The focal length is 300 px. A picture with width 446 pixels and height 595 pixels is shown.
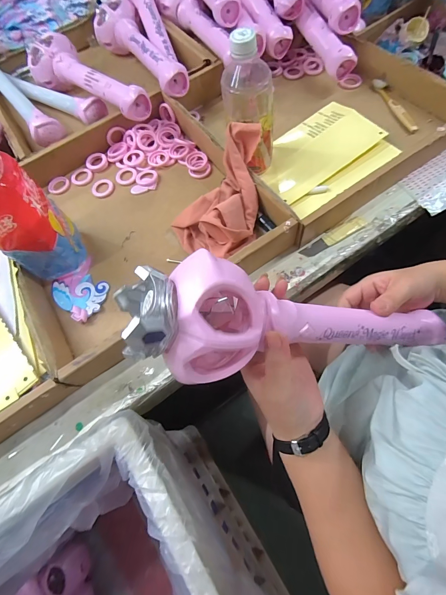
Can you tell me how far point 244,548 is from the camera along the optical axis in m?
0.530

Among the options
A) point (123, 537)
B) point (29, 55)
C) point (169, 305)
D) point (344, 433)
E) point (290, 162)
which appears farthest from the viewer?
point (123, 537)

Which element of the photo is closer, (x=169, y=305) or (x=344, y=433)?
(x=169, y=305)

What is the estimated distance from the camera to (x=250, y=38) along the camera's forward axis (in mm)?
328

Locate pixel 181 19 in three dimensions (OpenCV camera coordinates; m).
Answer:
(-0.084, -0.560, 0.587)

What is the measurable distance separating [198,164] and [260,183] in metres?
0.146

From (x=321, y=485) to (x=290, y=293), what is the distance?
0.711ft

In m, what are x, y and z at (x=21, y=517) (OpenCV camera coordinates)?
(-0.208, 0.226, 0.323)

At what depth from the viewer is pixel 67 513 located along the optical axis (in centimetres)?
35.7

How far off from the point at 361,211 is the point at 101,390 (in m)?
0.436

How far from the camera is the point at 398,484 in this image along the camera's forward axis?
22.6cm

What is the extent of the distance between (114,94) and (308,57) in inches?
15.03

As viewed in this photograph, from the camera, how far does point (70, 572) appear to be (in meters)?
0.597

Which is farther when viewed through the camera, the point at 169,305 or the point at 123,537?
the point at 123,537

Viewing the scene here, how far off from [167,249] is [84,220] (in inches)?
6.11

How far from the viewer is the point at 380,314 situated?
0.321 metres

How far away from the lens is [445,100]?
46.7cm

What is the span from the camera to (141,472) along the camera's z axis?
1.074ft

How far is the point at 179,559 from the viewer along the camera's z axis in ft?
0.982

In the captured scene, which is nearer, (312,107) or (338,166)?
(338,166)

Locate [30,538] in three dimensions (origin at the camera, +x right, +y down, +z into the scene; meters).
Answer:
(-0.207, 0.258, 0.338)

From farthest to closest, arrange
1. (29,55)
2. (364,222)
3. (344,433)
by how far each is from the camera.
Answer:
1. (29,55)
2. (364,222)
3. (344,433)

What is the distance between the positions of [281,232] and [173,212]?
18.3cm
